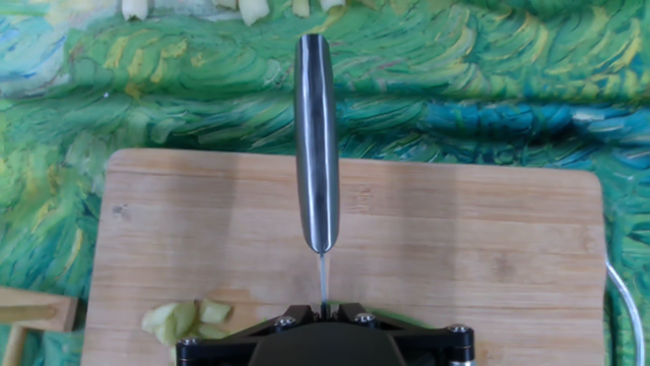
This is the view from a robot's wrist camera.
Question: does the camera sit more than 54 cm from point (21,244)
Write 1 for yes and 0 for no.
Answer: 0

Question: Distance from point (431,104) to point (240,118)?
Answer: about 13.6 cm

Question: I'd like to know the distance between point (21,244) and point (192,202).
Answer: about 11.6 cm

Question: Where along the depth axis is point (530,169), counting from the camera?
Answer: about 32.8 cm

